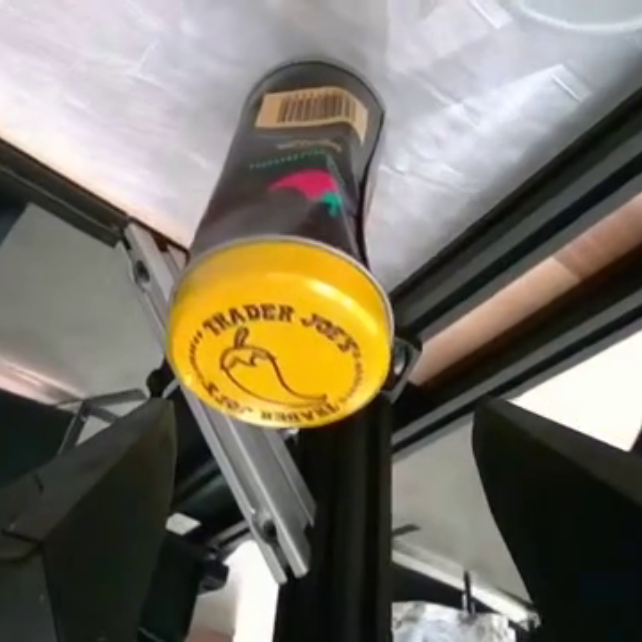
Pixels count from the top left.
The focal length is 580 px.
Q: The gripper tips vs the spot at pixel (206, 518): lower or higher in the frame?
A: Higher
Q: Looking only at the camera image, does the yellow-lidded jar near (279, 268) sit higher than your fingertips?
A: Yes
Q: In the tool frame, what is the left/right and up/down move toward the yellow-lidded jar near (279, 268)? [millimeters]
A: Left by 10 mm and up by 26 mm
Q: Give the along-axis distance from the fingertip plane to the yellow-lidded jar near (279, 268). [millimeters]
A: 15 mm
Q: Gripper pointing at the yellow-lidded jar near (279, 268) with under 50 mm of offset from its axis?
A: Yes
